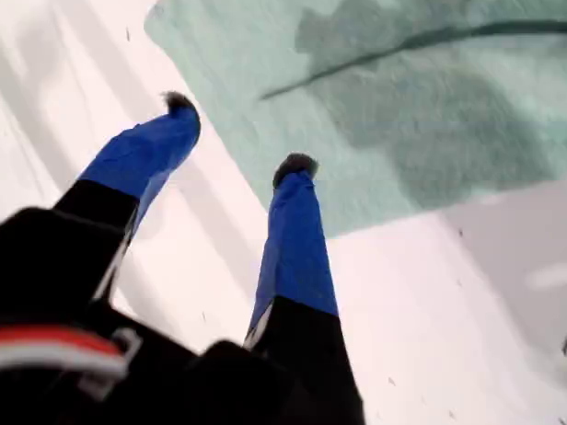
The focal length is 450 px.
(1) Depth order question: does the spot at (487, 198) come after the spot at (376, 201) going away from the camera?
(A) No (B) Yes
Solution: (A)
